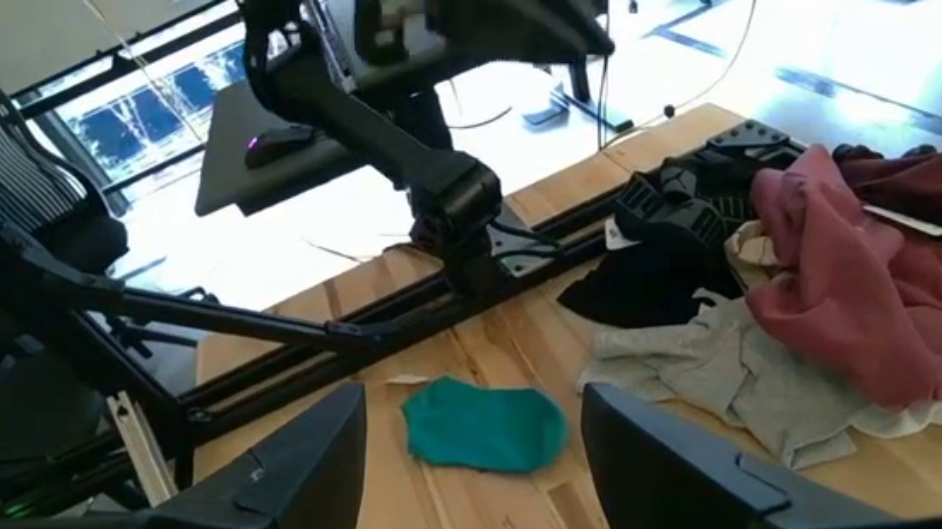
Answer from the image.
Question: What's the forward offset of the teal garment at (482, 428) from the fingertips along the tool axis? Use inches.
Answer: about 13.0 in

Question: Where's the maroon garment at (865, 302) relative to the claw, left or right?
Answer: right

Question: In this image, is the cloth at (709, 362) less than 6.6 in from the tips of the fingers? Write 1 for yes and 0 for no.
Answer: 0

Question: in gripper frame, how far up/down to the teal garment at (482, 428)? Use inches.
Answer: 8.6 in down

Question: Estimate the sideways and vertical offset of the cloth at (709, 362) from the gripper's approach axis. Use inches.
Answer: 8.3 in to the right; 5.6 in down

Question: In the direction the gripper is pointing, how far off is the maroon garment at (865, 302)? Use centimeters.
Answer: about 24.1 cm

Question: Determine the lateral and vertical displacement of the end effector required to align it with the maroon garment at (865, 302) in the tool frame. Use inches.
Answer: 10.6 in to the right; 2.6 in down

